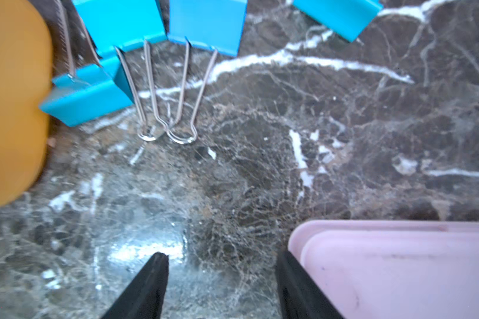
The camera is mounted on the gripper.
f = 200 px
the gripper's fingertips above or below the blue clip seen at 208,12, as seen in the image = Below.
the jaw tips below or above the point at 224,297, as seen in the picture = Above.
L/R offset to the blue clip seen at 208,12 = 8 mm to the left.
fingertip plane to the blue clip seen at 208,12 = 92 mm.
